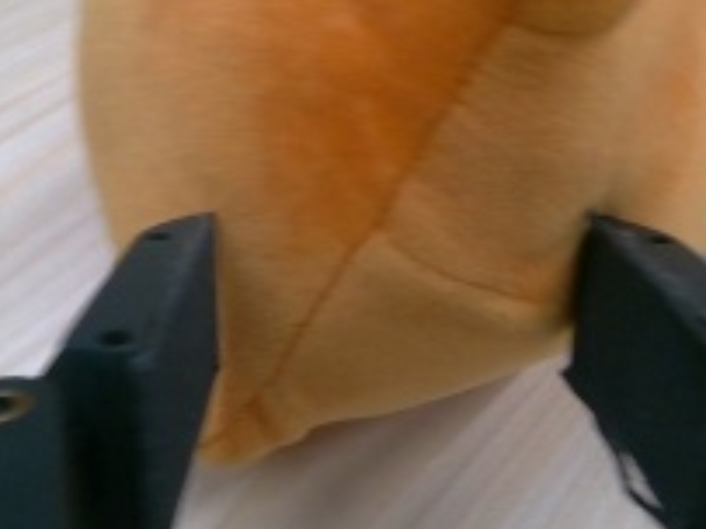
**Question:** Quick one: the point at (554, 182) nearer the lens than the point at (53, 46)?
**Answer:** Yes.

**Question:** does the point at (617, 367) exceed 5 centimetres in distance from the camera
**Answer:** Yes.

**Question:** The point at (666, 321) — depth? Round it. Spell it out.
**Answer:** Eight centimetres.

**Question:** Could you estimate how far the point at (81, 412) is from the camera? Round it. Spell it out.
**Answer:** Seven centimetres.

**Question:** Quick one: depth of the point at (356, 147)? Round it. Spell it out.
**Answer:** Nine centimetres.

